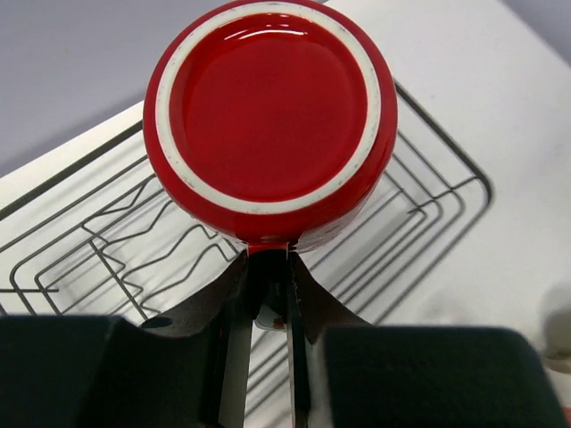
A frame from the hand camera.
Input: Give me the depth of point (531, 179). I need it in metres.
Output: 0.449
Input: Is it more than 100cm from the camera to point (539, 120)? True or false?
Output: false
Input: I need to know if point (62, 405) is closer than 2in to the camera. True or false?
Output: true
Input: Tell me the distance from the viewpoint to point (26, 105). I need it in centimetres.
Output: 33.8
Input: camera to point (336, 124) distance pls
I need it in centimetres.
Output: 10.9
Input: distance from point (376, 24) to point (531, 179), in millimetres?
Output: 301
